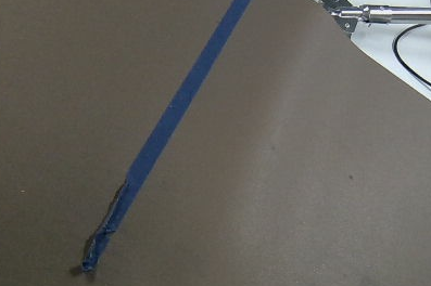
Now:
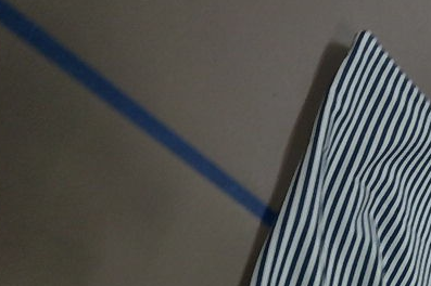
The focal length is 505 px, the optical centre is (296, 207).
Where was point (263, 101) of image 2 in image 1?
out of view
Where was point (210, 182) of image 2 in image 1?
out of view
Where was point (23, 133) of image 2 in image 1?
out of view
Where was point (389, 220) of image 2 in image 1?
out of view
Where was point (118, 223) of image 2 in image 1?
out of view
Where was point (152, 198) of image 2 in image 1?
out of view
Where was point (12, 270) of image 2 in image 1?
out of view
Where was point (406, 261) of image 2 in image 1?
out of view
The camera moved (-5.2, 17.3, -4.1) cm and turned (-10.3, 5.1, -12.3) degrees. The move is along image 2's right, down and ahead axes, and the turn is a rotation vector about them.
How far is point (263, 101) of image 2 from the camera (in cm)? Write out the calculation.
Same point in image 1: out of view, so can't triangulate
Estimated depth ≈ 28.5 cm
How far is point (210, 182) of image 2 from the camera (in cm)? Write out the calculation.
Same point in image 1: out of view, so can't triangulate
Estimated depth ≈ 26.1 cm
